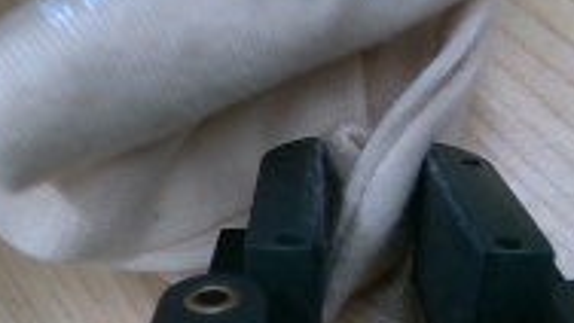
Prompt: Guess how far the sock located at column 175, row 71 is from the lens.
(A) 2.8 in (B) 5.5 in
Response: A

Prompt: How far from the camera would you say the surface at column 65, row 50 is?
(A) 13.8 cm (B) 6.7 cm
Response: B

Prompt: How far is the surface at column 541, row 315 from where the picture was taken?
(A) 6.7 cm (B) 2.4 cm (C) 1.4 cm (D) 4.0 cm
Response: A

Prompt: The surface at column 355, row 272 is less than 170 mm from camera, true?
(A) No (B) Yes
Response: B

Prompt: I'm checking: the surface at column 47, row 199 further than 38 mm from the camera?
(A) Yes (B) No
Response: A

